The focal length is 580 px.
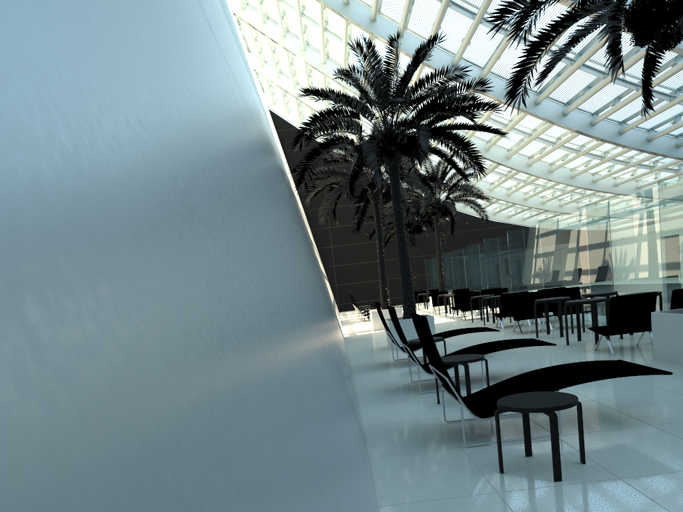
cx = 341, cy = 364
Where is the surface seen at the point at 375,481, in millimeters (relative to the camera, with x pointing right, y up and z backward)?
(259, -885, -4377)

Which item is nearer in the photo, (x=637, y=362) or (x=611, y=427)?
(x=611, y=427)

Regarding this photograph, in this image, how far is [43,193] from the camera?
478mm

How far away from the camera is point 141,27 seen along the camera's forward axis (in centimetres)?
121

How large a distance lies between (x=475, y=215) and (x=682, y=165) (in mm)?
15654

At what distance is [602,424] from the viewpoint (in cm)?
519

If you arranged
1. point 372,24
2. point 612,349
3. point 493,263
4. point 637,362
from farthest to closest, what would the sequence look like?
point 493,263
point 372,24
point 612,349
point 637,362

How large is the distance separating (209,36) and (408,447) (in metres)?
3.48

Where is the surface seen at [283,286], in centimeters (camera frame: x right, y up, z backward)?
(-25, 33, -249)

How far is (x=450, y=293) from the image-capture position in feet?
97.2

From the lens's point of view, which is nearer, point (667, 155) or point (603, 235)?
point (603, 235)

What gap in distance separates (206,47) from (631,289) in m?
11.3

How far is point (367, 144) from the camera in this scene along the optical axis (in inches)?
466

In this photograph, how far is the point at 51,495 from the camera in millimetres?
348

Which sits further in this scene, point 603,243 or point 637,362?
point 603,243

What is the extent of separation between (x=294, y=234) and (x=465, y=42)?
1377cm

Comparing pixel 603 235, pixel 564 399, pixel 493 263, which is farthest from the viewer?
pixel 493 263

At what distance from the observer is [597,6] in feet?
24.7

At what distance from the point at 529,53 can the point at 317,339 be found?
6732 millimetres

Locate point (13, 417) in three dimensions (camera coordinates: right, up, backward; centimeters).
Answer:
(-19, -3, -34)

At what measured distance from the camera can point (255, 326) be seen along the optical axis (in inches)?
53.1

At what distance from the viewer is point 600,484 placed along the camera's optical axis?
3815mm

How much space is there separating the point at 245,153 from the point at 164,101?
184cm
